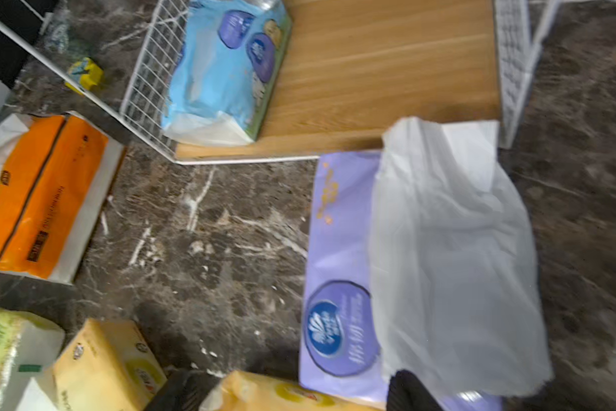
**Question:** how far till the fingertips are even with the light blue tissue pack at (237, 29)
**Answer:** 28.7 cm

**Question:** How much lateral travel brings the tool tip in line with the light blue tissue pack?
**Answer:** 5.0 cm to the left

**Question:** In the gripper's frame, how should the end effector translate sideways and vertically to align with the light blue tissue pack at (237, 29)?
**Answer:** 5.0 cm to the left; 7.3 cm up

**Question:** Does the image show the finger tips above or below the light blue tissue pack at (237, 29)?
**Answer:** below

